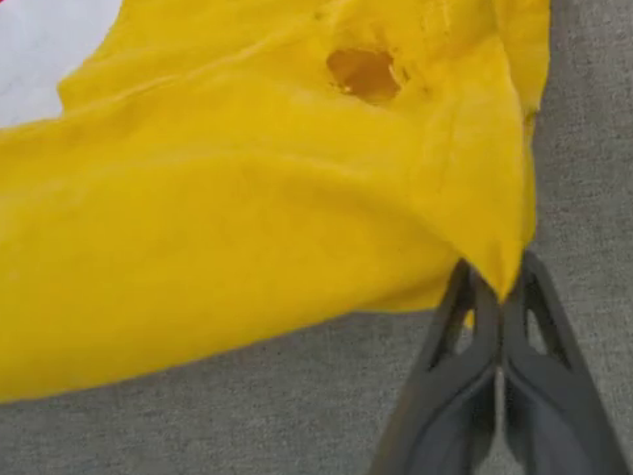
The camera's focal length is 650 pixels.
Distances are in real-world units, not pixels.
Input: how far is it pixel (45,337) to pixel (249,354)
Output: I'd say 5.0 centimeters.
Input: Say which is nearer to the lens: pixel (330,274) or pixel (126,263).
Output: Pixel (330,274) is in front.
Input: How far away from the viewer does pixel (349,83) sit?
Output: 16.3 centimeters.
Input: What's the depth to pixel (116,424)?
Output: Roughly 21.1 centimeters from the viewpoint.
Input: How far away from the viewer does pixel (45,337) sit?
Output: Roughly 18.2 centimeters from the viewpoint.
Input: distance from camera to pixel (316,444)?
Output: Roughly 19.1 centimeters.
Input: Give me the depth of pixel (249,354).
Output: Looks like 20.1 centimeters.
